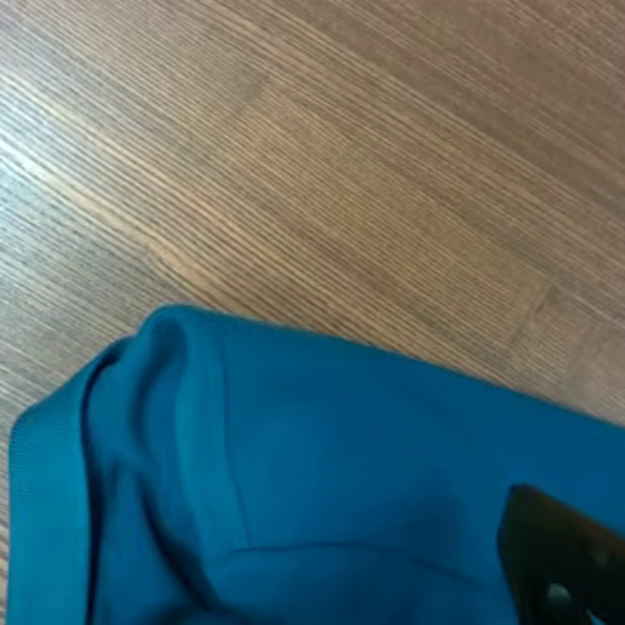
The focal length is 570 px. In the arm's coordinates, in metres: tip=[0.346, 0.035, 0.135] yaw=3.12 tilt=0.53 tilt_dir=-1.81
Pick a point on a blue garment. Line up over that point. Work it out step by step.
Blue garment: pixel (268, 469)
Spot straight below the gripper: (187, 415)
Error right in the picture ≈ 0.035 m
Error up in the picture ≈ -0.023 m
Picture right, in the arm's axes = (cos(yaw), sin(yaw)) = (cos(3.12), sin(3.12)) = (-1.000, 0.022)
Picture up, in the arm's axes = (-sin(yaw), cos(yaw)) = (-0.022, -1.000)
Move = error right × picture right + error up × picture up = 0.035 × (-1.000, 0.022) + (-0.023) × (-0.022, -1.000) = (-0.034, 0.024) m
Goal = tip + move = (0.346, 0.035) + (-0.034, 0.024) = (0.312, 0.059) m
Length of the move = √((-0.034)² + 0.024²) = 0.042 m
Lined up before the move (within 0.02 m)? 0.042 ≥ 0.02, so no
